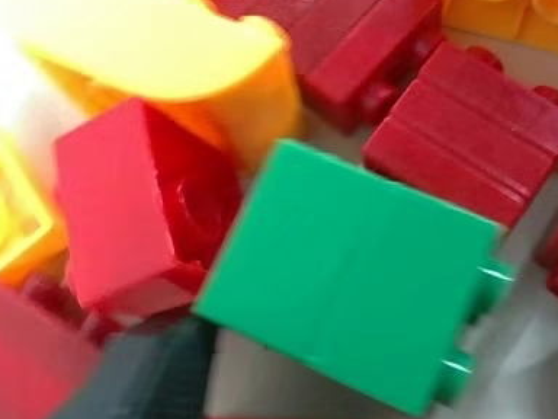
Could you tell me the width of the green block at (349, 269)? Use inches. 1.5 inches
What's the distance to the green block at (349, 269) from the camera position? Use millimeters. 84 millimeters
